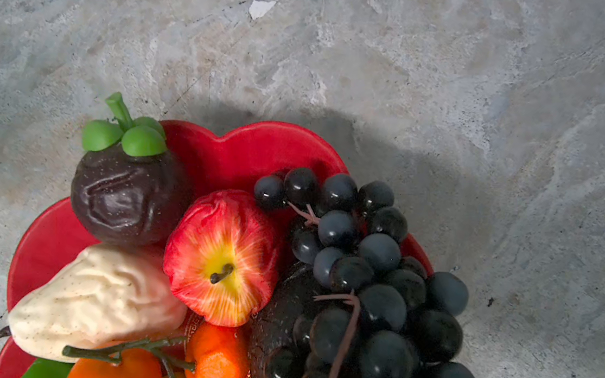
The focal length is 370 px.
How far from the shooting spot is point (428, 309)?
5.52 inches

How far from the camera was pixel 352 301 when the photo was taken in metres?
0.134

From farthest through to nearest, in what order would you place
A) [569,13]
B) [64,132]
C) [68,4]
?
[68,4] > [64,132] > [569,13]

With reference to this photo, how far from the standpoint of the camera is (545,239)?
0.225 meters

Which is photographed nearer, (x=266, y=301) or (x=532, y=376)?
(x=266, y=301)

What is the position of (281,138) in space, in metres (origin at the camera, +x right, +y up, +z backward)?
(-0.012, 0.026, -0.211)

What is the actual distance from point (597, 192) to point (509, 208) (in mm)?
50

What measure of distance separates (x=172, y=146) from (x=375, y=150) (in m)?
0.131

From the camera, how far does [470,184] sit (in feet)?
0.783

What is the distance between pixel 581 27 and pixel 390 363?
0.835ft

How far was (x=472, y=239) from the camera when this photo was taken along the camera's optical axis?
23.0cm

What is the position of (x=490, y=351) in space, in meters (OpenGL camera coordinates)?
(0.111, -0.091, -0.213)

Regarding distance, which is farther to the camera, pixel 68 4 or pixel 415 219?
pixel 68 4

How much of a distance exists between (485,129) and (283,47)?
0.150 m

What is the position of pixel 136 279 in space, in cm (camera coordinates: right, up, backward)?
(-9.0, -4.7, -19.2)

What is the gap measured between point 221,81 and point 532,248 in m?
0.234

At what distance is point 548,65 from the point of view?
0.822ft

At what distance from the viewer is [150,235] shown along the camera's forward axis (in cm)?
18.7

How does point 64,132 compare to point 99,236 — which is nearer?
point 99,236

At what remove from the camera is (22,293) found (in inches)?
8.24

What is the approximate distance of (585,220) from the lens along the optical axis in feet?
0.736

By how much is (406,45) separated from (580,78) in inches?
4.33

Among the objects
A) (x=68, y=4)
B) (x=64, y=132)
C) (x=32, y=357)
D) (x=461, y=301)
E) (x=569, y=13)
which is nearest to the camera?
(x=461, y=301)
